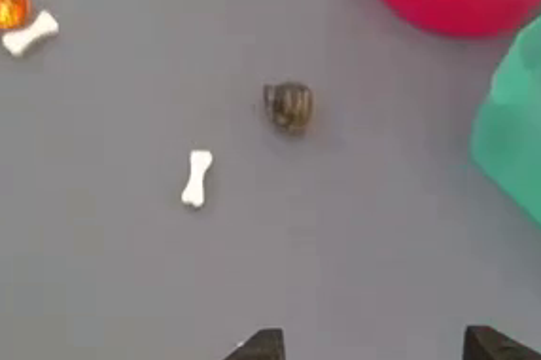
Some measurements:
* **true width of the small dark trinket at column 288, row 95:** 2.1 centimeters
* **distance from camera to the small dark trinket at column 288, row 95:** 27.4 centimeters
